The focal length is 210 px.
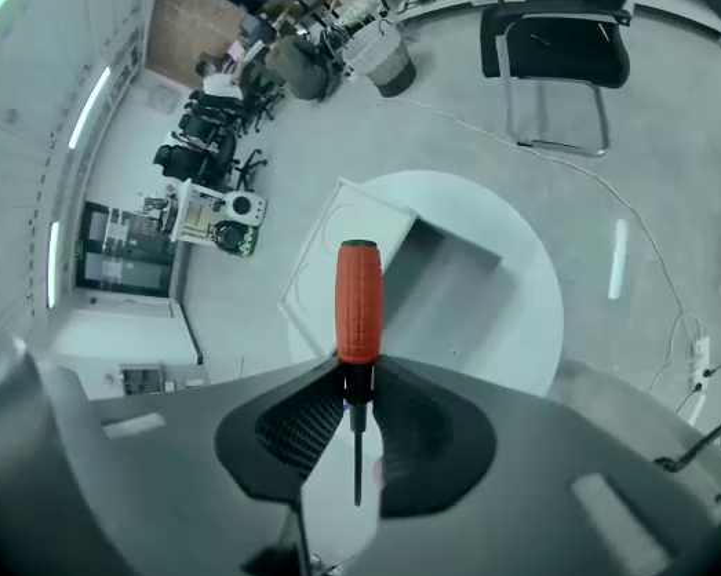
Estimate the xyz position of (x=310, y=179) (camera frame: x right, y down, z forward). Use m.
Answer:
(-0.416, -0.886, 1.555)

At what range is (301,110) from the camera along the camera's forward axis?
1756 millimetres

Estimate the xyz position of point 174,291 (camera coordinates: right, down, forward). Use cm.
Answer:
(-456.1, 23.8, 418.4)

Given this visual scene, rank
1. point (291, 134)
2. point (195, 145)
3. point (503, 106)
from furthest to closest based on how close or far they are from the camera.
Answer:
point (195, 145)
point (291, 134)
point (503, 106)

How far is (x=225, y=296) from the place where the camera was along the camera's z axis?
8.027ft

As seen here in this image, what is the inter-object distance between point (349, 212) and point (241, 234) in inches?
79.09

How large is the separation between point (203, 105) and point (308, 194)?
2176 mm

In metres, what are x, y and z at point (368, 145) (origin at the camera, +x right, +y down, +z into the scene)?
(0.057, -0.962, 1.214)

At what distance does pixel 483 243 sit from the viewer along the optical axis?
0.245 meters

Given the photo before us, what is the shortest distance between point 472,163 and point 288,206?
1485 mm

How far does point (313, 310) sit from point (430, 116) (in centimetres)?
129.5

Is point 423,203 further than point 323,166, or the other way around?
point 323,166

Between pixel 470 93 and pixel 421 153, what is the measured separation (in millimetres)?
494

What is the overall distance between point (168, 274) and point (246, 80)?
4.538 m

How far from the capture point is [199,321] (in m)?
3.155

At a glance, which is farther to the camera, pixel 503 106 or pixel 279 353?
pixel 279 353

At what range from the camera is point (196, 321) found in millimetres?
3292

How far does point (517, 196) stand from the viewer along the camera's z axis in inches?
28.26

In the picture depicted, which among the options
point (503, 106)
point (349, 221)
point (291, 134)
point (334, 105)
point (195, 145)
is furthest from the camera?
point (195, 145)

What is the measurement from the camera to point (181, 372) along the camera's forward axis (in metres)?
2.603

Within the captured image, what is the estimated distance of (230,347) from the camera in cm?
228.0

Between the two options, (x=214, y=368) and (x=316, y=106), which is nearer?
(x=316, y=106)

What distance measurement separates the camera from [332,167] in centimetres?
141.0
